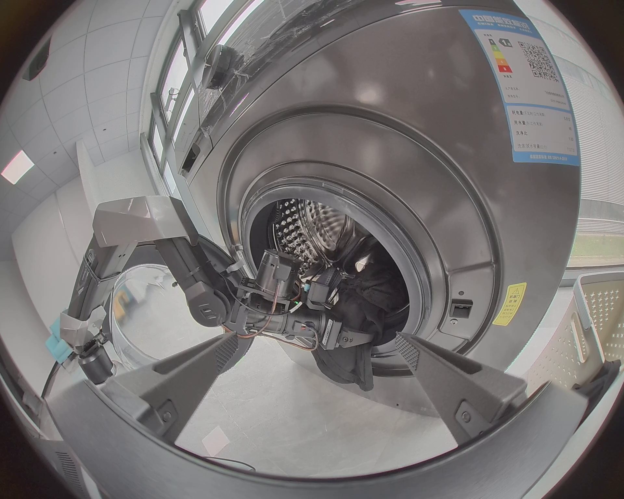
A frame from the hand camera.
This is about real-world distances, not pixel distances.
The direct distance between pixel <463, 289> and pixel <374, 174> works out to 135 mm.
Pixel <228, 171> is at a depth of 225 mm.
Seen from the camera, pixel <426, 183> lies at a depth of 104 mm.
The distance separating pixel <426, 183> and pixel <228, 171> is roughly 252 mm.
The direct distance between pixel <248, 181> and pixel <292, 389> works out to 677 mm.
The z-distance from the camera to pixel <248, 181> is 217 mm.
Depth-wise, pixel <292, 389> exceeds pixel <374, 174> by 382 mm.
